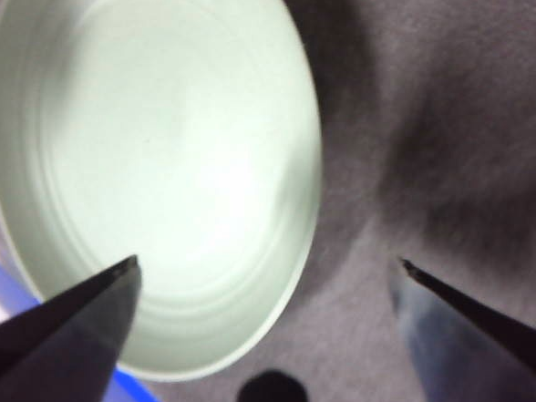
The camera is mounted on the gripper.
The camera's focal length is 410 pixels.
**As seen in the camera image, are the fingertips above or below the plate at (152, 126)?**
In the camera image, the fingertips are below the plate at (152, 126).

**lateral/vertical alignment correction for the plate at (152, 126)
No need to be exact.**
Correction is 5 cm left and 3 cm up.

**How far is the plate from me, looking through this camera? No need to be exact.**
Its depth is about 19 cm.

